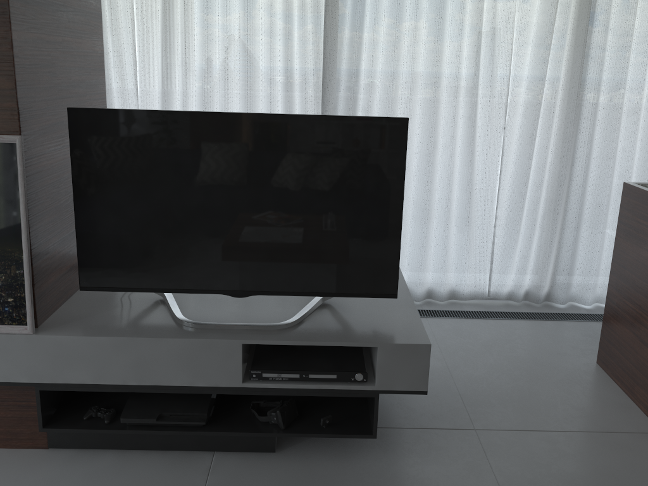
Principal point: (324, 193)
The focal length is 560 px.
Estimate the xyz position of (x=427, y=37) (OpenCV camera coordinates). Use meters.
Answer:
(0.61, -0.92, 3.28)

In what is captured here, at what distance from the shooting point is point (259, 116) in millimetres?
2021

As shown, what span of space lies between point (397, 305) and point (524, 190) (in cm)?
151

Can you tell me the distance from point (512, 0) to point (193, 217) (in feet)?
7.40

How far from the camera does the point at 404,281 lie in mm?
2583

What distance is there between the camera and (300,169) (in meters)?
2.06

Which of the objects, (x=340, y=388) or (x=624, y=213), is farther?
(x=624, y=213)

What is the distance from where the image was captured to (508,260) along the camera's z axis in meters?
3.54

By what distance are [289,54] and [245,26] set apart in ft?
0.97

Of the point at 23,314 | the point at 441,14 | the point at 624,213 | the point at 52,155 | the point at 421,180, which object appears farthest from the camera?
the point at 421,180

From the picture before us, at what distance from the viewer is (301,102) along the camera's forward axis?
132 inches

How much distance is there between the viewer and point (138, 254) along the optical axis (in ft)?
6.98

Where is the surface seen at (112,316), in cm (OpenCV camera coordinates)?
(-81, 47, 214)

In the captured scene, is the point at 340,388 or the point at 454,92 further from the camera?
the point at 454,92

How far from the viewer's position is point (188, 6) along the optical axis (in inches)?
127

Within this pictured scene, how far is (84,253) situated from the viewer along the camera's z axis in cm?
213

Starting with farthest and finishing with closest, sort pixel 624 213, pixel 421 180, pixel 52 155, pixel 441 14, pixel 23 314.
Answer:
1. pixel 421 180
2. pixel 441 14
3. pixel 624 213
4. pixel 52 155
5. pixel 23 314

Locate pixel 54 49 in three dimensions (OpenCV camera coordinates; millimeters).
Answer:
(-1012, -538, 2096)

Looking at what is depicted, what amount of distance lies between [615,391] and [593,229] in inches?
45.6

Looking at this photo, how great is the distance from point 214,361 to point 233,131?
2.72ft

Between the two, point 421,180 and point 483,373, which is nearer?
point 483,373

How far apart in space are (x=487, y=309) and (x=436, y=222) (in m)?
0.64

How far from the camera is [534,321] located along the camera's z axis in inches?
133
